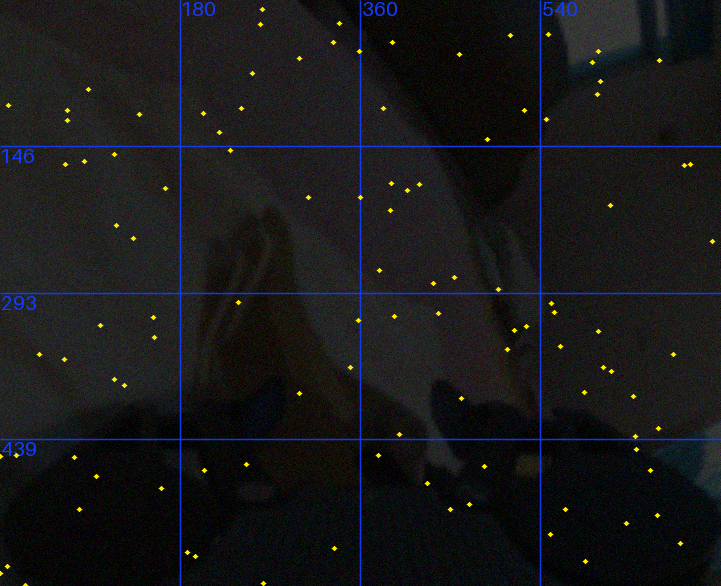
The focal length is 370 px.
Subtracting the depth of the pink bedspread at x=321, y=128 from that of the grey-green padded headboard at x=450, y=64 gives 0.9 m.
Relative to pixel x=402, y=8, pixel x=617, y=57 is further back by 0.2 m.
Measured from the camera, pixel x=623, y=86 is 1.4 m away.
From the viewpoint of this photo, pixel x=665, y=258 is 1.6 m away.
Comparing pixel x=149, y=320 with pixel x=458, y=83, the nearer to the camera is pixel x=149, y=320.
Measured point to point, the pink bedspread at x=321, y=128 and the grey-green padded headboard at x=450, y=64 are 1.3 m apart.
